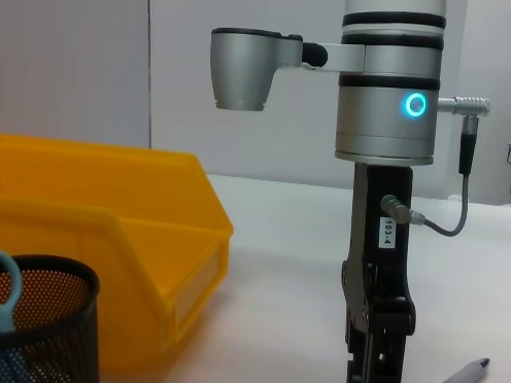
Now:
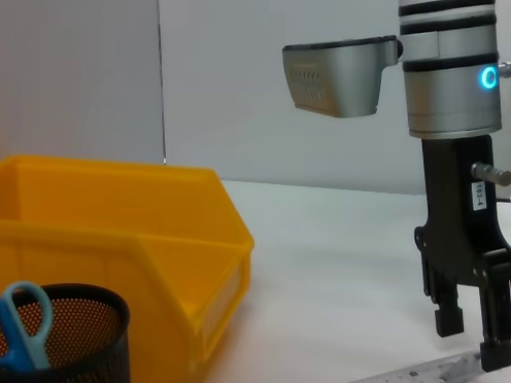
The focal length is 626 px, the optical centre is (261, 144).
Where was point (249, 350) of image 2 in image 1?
[223, 336]
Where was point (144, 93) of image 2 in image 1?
[132, 82]
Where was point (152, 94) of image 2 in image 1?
[140, 84]
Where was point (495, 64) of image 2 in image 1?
moved
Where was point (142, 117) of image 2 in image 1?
[128, 107]
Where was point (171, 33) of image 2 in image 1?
[161, 24]
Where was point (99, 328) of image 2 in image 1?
[69, 301]
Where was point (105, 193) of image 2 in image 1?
[85, 174]
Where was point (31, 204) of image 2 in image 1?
[10, 184]
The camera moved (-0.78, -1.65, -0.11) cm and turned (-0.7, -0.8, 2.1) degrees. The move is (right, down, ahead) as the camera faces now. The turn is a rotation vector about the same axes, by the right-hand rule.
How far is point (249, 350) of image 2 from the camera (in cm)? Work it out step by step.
In image 1: (223, 336)
Lens distortion: small
Without the rotation = (223, 336) rotated by (0.7, 0.8, -2.1) degrees = (239, 329)
Disparity in y = 329 - 350 = -21 px
Pixels from centre = 329 - 144 = 185 px
Depth = (focal length × move down - pixels from centre × move ahead) / disparity = (626 × (-1.65) - 185 × (-0.11)) / (-21) = (-1032.9 - (-20.35)) / (-21) = -1012.55 / (-21) = 48.2 cm
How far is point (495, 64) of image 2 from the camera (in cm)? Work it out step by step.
In image 1: it moved, so can't triangulate
Depth ≈ 36.2 cm
